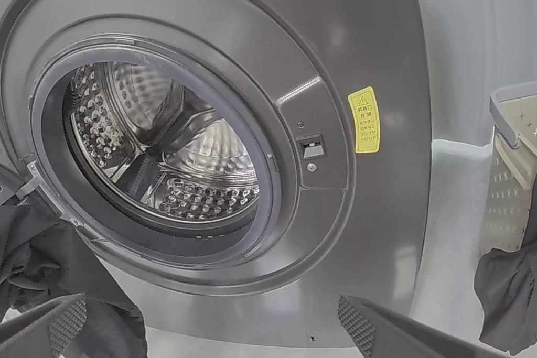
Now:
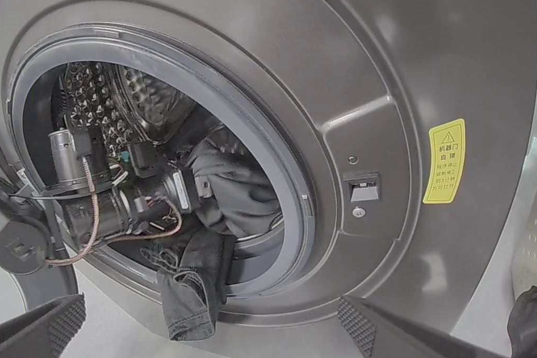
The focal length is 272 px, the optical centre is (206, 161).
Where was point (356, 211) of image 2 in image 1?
[310, 166]
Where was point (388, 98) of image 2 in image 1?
[318, 79]
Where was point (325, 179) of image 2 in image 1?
[283, 142]
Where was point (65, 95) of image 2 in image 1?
[74, 95]
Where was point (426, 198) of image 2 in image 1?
[357, 149]
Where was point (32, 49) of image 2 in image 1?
[60, 53]
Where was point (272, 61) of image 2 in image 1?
[239, 58]
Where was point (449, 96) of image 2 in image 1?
[360, 74]
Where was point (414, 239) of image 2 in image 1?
[357, 187]
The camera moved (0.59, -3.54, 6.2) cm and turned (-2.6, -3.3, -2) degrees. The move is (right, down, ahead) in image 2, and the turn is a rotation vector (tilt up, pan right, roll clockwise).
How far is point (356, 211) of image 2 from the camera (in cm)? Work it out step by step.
In image 1: (310, 166)
Lens distortion: too large to triangulate
Depth by eye ~ 16.8 cm
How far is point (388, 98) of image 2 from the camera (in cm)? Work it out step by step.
In image 1: (318, 79)
Lens distortion: too large to triangulate
Depth by eye ~ 11.5 cm
